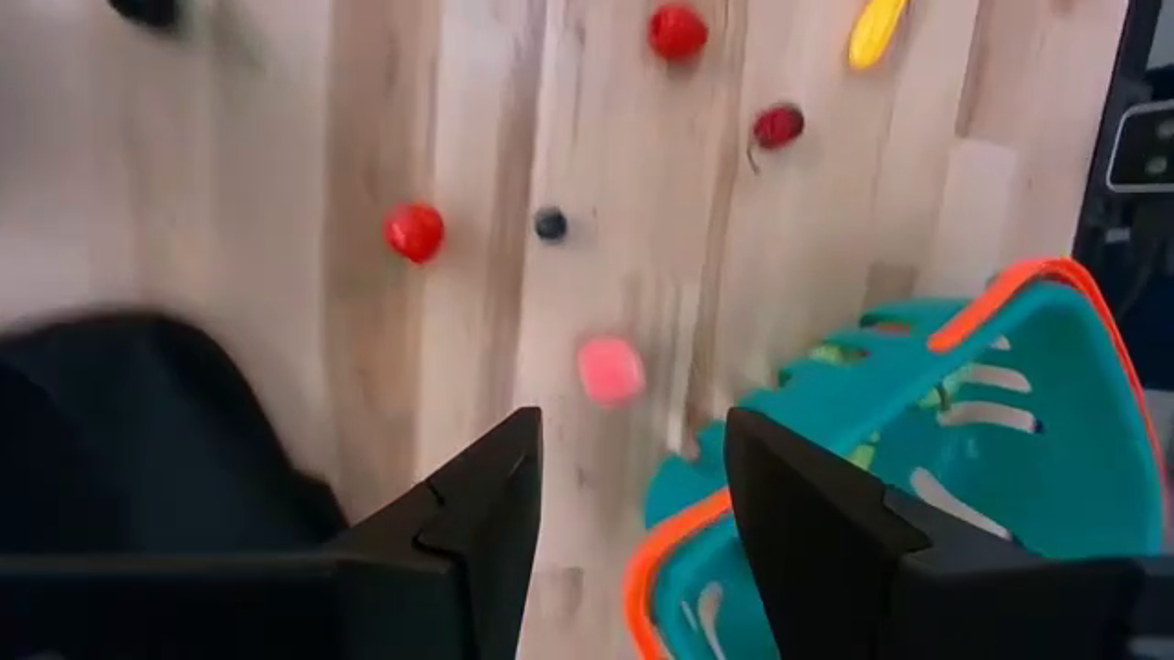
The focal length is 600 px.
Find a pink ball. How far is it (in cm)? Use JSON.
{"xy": [609, 360], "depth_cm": 26.9}
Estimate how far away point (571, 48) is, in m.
0.26
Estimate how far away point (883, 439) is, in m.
0.33
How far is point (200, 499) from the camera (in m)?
0.24
